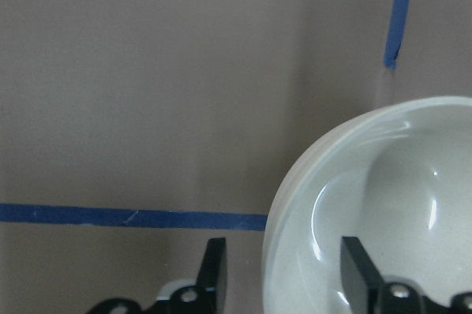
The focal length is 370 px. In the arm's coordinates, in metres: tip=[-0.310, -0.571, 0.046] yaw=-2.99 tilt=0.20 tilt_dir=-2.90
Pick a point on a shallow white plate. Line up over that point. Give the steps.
Shallow white plate: at (407, 177)
Spot straight below the gripper: (258, 216)
Offset right in the image ≈ 0.090 m
Offset up in the image ≈ 0.019 m
Image right, in the arm's axes = (cos(yaw), sin(yaw)) = (cos(-2.99), sin(-2.99)) = (-0.989, -0.151)
Image up, in the arm's axes = (-sin(yaw), cos(yaw)) = (0.151, -0.989)
Move = offset right · image right + offset up · image up = 0.090 · (-0.989, -0.151) + 0.019 · (0.151, -0.989) = (-0.086, -0.032) m
New position = tip + move = (-0.310, -0.571) + (-0.086, -0.032) = (-0.396, -0.603) m
Distance to move = √((-0.086)² + (-0.032)²) = 0.092 m
Lined up to begin with (within 0.02 m)? 0.092 ≥ 0.02, so no
